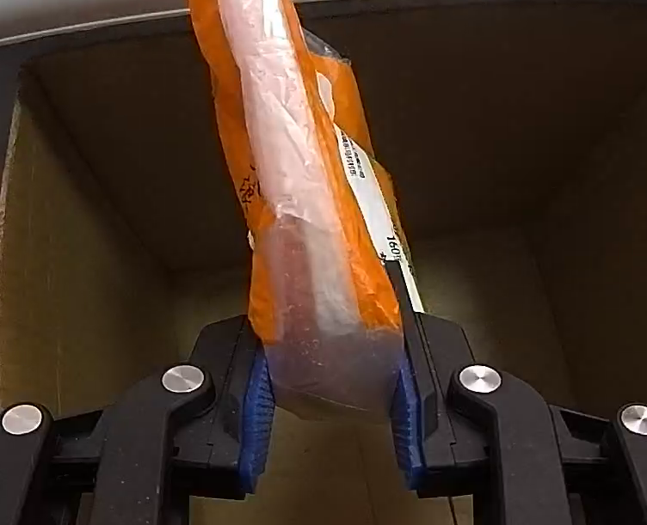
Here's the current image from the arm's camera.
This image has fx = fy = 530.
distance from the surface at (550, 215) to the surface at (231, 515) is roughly 0.384 m
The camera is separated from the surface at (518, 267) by 0.488 m.
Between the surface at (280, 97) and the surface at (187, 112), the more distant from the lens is the surface at (187, 112).
